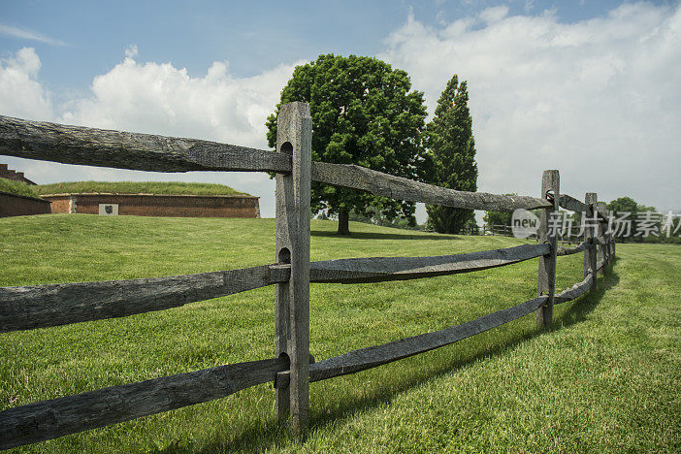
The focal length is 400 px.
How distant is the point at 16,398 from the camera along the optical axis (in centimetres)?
332

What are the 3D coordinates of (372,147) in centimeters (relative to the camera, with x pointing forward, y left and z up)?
(2623, -211, 514)

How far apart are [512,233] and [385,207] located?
27946mm

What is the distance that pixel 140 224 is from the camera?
23.0 m

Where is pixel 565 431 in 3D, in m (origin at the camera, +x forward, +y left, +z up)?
(2.95, -1.63, -1.48)

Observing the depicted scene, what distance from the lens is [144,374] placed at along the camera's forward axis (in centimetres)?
383

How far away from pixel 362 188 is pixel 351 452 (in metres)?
1.73

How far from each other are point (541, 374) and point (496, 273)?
7454 millimetres

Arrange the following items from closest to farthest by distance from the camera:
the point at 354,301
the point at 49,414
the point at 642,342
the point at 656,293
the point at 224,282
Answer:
the point at 49,414
the point at 224,282
the point at 642,342
the point at 354,301
the point at 656,293

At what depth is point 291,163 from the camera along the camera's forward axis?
2.59 metres

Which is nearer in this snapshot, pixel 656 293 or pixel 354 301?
pixel 354 301

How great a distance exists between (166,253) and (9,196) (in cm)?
1623

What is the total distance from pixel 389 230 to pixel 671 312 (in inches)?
1166

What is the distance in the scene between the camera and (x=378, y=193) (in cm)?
300

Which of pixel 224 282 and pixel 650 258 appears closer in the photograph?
pixel 224 282

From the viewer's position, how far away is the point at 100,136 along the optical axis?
2012 millimetres

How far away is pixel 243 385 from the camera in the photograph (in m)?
2.45

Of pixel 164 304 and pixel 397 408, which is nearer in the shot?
pixel 164 304

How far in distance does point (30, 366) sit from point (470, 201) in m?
4.78

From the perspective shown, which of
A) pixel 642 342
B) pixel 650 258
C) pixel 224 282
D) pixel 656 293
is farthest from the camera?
pixel 650 258

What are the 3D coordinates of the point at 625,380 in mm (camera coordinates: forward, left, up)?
(3886, -2717, -1466)

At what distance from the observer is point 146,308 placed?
2.11 meters

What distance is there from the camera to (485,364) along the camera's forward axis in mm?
4082
